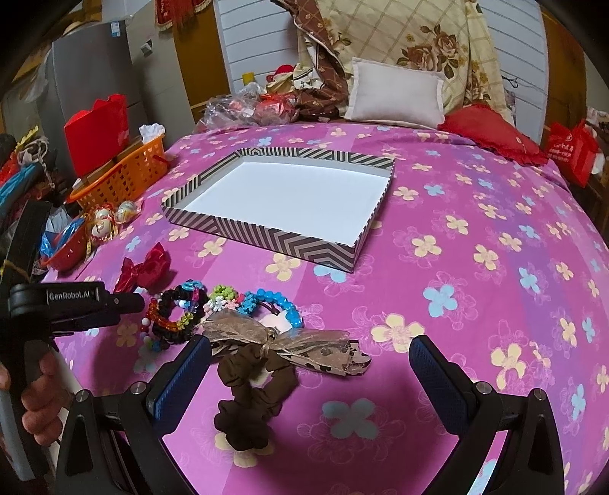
the spot at pixel (333, 160) depth estimate - 0.380m
the spot at pixel (212, 126) depth estimate - 0.772m
the spot at pixel (247, 392) depth estimate - 0.155m
the spot at pixel (357, 150) depth estimate - 0.450m
